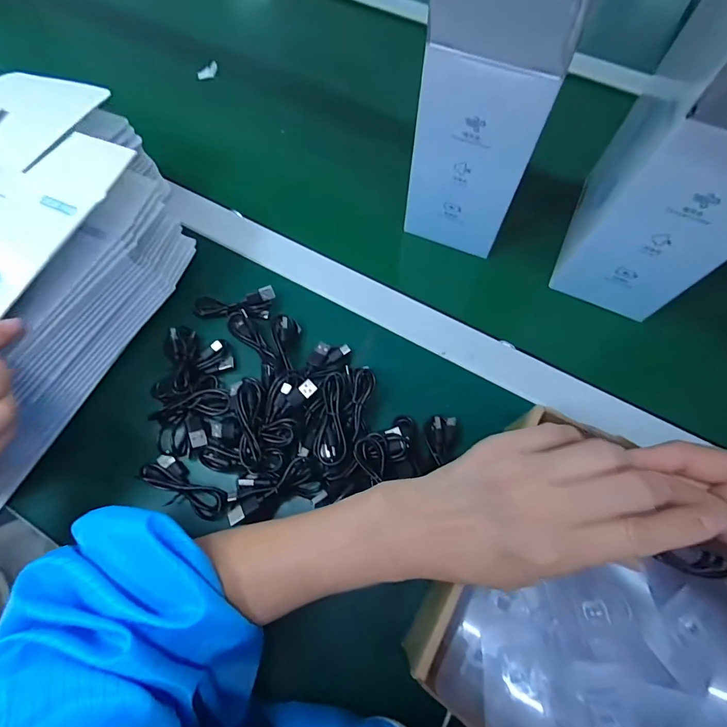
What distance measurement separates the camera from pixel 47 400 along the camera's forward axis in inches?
12.93

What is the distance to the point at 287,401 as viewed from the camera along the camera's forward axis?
0.338m

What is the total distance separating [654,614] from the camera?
0.241m

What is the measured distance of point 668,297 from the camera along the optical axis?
13.84 inches

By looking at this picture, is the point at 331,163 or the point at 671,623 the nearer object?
the point at 671,623

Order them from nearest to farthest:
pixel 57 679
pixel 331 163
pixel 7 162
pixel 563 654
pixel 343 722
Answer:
1. pixel 57 679
2. pixel 343 722
3. pixel 563 654
4. pixel 7 162
5. pixel 331 163

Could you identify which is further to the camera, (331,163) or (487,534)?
(331,163)

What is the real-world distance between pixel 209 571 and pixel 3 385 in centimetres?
16.6

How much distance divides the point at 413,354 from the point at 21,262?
30.5 centimetres

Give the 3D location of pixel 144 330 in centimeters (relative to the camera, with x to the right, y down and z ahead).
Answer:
(-20.7, -3.1, 38.1)

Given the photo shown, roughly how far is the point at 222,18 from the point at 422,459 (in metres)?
0.910

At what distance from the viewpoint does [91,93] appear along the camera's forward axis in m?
0.356

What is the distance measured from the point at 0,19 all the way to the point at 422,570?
1068 mm

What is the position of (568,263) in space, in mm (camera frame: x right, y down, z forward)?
(195, -95, 384)

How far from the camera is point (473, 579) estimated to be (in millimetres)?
208

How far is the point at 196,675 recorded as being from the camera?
0.714ft

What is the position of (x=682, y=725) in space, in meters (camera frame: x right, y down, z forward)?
(0.179, 0.203, 0.227)

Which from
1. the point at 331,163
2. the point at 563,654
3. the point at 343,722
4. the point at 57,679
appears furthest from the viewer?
the point at 331,163

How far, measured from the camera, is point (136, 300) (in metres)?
0.361

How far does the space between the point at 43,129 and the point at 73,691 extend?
400 mm

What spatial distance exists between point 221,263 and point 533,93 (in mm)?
304

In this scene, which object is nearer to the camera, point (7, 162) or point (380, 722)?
point (380, 722)

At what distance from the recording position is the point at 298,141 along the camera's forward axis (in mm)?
492
